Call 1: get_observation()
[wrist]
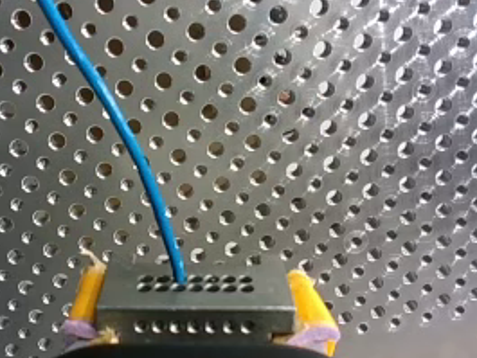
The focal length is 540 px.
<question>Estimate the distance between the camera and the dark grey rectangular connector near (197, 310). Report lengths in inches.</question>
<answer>4.3 in</answer>
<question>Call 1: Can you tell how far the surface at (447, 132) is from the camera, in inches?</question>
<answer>11.9 in</answer>
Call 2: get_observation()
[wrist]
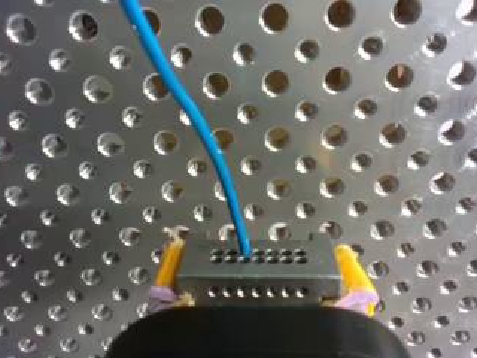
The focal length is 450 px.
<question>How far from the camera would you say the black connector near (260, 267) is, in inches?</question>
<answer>4.2 in</answer>
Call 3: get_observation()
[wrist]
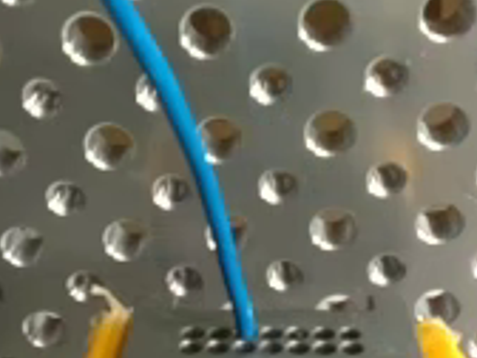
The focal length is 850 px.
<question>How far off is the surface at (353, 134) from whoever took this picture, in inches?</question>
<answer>6.0 in</answer>
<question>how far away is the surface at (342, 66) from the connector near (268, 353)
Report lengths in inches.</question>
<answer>2.3 in</answer>
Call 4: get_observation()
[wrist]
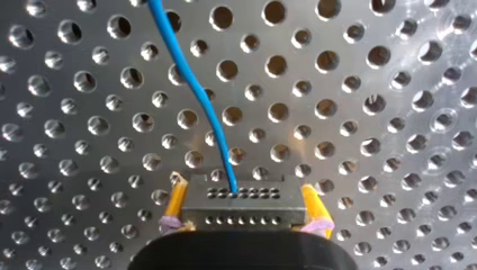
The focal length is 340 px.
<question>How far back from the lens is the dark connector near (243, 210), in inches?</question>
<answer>4.3 in</answer>
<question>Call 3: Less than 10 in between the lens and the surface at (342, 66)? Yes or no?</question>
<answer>Yes</answer>
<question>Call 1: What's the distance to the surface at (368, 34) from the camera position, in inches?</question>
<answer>11.0 in</answer>
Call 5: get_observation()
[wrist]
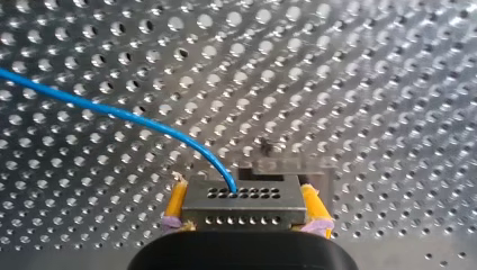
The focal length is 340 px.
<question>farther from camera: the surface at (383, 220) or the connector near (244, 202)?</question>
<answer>The surface at (383, 220)</answer>
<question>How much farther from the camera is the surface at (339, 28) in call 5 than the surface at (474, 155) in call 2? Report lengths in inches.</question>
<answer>2.7 in</answer>
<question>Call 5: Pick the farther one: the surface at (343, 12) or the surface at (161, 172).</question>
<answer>The surface at (161, 172)</answer>
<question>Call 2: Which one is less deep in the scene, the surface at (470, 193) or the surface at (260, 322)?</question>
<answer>The surface at (260, 322)</answer>
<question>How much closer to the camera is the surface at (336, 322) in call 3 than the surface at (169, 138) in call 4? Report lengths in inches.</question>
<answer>1.7 in</answer>
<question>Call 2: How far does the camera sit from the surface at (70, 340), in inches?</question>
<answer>8.5 in</answer>
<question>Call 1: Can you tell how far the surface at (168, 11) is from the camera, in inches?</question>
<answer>10.4 in</answer>
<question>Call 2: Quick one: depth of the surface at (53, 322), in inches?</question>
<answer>8.1 in</answer>
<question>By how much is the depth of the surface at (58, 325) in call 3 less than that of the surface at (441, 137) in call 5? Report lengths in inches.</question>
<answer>3.2 in</answer>
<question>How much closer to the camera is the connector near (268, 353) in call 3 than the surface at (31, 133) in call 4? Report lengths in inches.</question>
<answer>1.8 in</answer>
